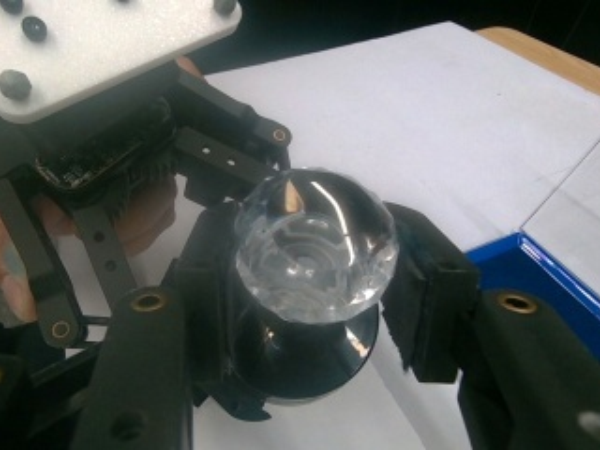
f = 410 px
For this image, determine the depth of the spot at pixel column 499, row 23. Report lengths in inches.

50.4

what depth is the spot at pixel column 362, row 400 at
Report lengths in inches.

8.0

How far back from the spot at pixel column 377, row 184 is the spot at pixel column 2, row 308 along the optical axis? Report lengths in inches.

26.5

is the spot at pixel column 214, row 246 further away than 5.2 in from cam
(yes/no)

no

Length of the straight line joining the spot at pixel column 214, row 246 and the spot at pixel column 362, row 400? Report lengths in inches.

6.0

Which is closer to where the photo was taken from, the spot at pixel column 490, row 432 or the spot at pixel column 404, row 220?

spot at pixel column 490, row 432

